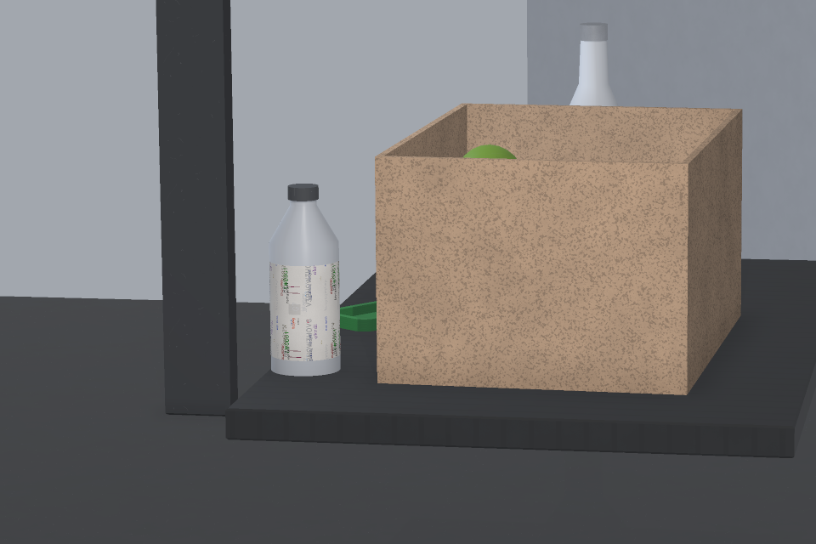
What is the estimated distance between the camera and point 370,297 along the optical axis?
3.670m

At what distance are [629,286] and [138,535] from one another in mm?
2956

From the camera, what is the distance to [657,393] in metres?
3.169

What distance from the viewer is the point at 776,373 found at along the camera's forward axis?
325.5 cm

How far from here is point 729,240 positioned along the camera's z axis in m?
3.437

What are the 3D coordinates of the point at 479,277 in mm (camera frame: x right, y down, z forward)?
(68, 5, 3188)

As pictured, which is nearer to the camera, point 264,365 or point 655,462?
point 655,462

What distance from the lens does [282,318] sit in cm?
326.1

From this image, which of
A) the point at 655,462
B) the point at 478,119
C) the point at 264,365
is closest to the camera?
the point at 478,119

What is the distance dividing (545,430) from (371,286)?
2.269 ft

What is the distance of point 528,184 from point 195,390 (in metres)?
3.829

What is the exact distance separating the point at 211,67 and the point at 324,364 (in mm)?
3591

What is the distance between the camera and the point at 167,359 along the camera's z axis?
22.754ft

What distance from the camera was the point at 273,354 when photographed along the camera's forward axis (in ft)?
10.762

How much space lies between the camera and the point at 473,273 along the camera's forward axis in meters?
3.188

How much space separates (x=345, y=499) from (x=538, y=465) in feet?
1.470

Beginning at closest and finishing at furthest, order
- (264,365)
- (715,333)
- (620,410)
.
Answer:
(620,410)
(715,333)
(264,365)

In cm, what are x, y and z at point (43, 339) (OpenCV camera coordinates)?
(-84.1, 15.6, 775.2)

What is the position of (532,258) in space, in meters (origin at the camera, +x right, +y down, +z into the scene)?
(0.118, -0.012, 3.173)

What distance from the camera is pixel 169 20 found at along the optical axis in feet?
22.332

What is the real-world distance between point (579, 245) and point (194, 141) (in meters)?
3.737

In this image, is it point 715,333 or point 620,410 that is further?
point 715,333

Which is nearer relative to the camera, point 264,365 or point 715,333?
point 715,333
